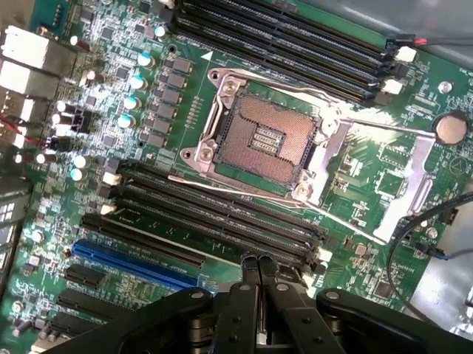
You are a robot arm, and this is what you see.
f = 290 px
> Hey, how wide's the empty processor socket in inches? Tell me briefly.
Probably around 2.4 in.
